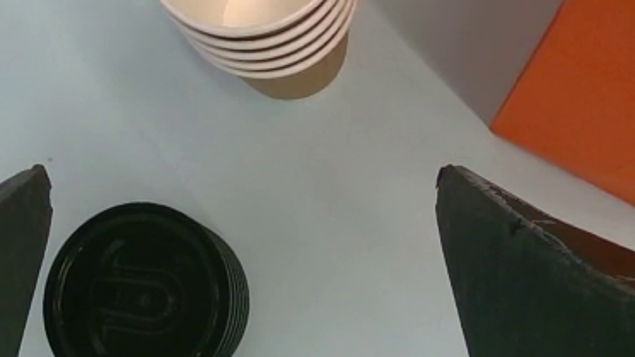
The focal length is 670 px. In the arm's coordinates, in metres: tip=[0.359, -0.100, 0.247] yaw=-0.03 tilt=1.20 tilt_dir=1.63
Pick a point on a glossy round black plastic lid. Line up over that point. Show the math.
Glossy round black plastic lid: pixel (145, 289)
Where the gripper would land: (340, 266)
Gap right in the picture ≈ -0.087 m
Gap up in the picture ≈ -0.014 m
Picture right, in the arm's axes = (cos(yaw), sin(yaw)) = (cos(-0.03), sin(-0.03)) = (1.000, -0.030)
Picture up, in the arm's axes = (-sin(yaw), cos(yaw)) = (0.030, 1.000)
Move = gap right · picture right + gap up · picture up = -0.087 · (1.000, -0.030) + (-0.014) · (0.030, 1.000) = (-0.087, -0.011) m
Goal = tip + move = (0.359, -0.100) + (-0.087, -0.011) = (0.272, -0.111) m
Length of the move = √((-0.087)² + (-0.011)²) = 0.088 m
Lined up to begin with (within 0.02 m)? 0.088 ≥ 0.02, so no
